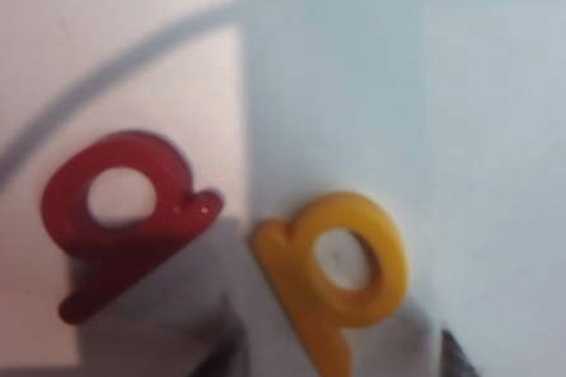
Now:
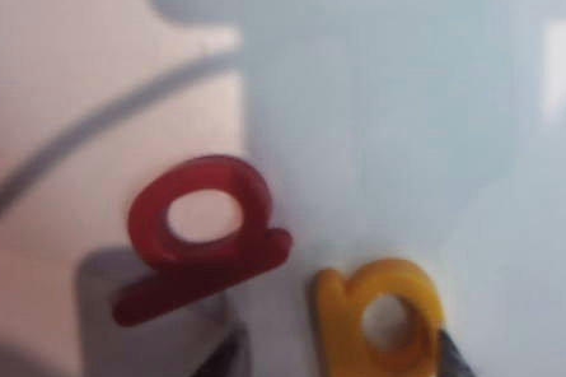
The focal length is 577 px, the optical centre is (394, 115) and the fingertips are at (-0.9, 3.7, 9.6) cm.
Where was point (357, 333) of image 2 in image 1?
[311, 275]
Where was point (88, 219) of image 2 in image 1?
[18, 223]
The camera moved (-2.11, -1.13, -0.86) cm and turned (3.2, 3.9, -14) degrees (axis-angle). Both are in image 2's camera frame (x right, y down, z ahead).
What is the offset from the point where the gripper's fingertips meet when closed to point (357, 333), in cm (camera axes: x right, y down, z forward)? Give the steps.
In image 1: (311, 275)
Lens distortion: small
Corrected for the turn = (311, 275) rotated by (-3.2, -3.9, 14) degrees = (228, 282)
Disparity in x = 228 - 357 = -129 px
Pixels from centre = 228 - 394 = -166 px
Depth = (focal length * move right - pixels from centre * move ahead) / disparity = (577 * (-2.11) - (-166) * (-0.86)) / (-129) = (-1217.47 - 142.76) / (-129) = -1360.23 / (-129) = 10.5 cm
Right of the camera = (x - centre x) * depth / focal length = (357 - 394) * 10.5 / 577 = -0.7 cm
Down from the camera = (y - centre y) * depth / focal length = (333 - 115) * 10.5 / 577 = 4.0 cm
From the fingertips = (right, down, depth) - fingertips = (-0.7, 4.0, 10.5) - (-0.9, 3.7, 9.6) = (0.2, 0.3, 0.9) cm
Would closing now pinch that exact spot? maybe
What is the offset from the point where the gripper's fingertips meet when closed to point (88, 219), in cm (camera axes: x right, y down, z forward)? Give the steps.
In image 1: (18, 223)
Lens distortion: small
Corrected for the turn = (18, 223) rotated by (-3.2, -3.9, 14) degrees = (-64, 158)
Disparity in x = -64 - 88 = -152 px
Pixels from centre = -64 - 394 = -458 px
Depth = (focal length * move right - pixels from centre * move ahead) / disparity = (577 * (-2.11) - (-458) * (-0.86)) / (-152) = (-1217.47 - 393.88) / (-152) = -1611.35 / (-152) = 10.6 cm
Right of the camera = (x - centre x) * depth / focal length = (88 - 394) * 10.6 / 577 = -5.6 cm
Down from the camera = (y - centre y) * depth / focal length = (219 - 115) * 10.6 / 577 = 1.9 cm
From the fingertips = (right, down, depth) - fingertips = (-5.6, 1.9, 10.6) - (-0.9, 3.7, 9.6) = (-4.7, -1.8, 1.0) cm
Would closing now pinch that exact spot? no
